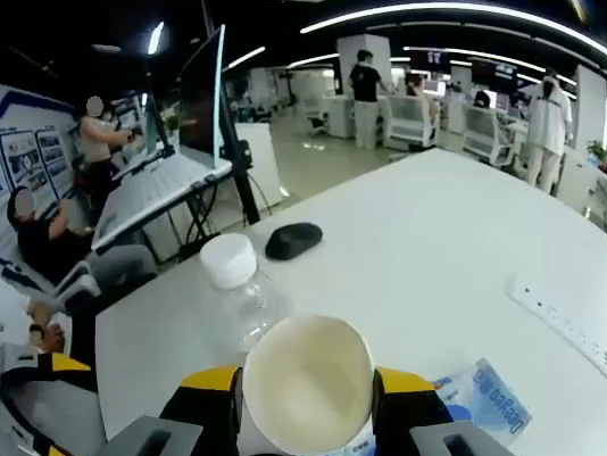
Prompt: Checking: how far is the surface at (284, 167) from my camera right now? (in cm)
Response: 303.9 centimetres

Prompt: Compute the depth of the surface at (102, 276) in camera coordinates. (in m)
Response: 0.786 metres

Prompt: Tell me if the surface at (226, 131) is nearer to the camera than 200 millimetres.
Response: No

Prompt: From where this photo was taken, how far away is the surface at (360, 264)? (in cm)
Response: 35.6 centimetres

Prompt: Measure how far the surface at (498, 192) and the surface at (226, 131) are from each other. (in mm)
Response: 707 millimetres

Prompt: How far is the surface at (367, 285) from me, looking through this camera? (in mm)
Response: 318 millimetres

